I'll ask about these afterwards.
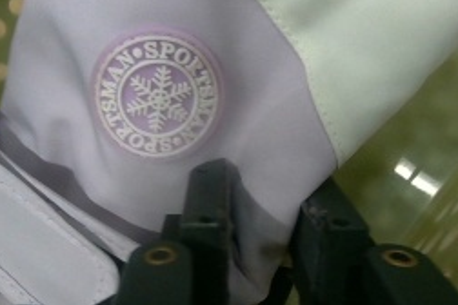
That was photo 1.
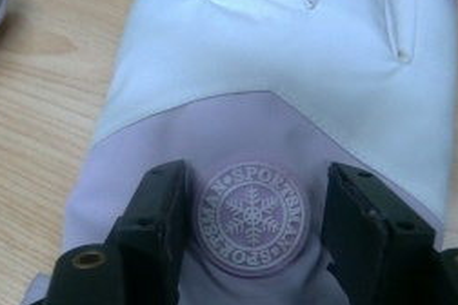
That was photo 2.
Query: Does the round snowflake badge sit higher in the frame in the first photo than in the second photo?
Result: yes
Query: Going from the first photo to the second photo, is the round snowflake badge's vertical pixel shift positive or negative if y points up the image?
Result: negative
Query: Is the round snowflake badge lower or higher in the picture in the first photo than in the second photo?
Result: higher
